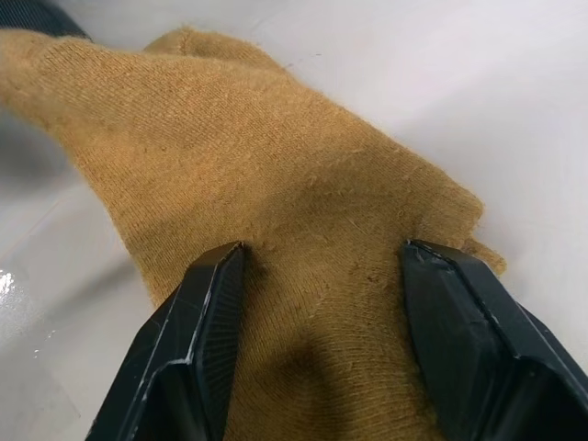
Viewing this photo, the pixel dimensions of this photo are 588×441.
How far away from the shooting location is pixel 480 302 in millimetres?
64

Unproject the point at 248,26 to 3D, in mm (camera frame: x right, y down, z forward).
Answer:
(-17, -80, 149)

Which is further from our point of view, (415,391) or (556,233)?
(556,233)

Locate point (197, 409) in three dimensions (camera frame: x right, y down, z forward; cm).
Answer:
(-1.6, 3.3, 6.2)

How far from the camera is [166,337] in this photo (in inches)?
2.48

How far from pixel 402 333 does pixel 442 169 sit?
4.9cm

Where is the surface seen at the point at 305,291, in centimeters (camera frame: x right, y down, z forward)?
(0.4, 1.8, 9.1)

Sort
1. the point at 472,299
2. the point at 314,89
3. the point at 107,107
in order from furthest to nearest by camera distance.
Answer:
the point at 314,89, the point at 107,107, the point at 472,299

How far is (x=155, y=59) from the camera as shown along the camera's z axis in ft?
0.328

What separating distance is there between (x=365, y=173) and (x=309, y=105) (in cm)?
2.7

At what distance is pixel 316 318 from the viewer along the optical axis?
3.45 inches

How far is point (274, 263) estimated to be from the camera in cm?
9.7

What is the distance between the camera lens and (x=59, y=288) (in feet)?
0.353

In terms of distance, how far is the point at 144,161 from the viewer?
0.102 m

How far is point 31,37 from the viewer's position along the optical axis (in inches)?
3.78

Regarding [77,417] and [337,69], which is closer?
[77,417]

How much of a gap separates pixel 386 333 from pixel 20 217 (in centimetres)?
11.6

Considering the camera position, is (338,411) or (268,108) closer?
(338,411)

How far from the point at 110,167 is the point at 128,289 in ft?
0.116

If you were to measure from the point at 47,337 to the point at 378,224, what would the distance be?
0.100 metres

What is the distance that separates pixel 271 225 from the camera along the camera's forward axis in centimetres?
9.8

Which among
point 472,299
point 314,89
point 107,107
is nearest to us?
point 472,299

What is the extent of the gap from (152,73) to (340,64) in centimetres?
6.9
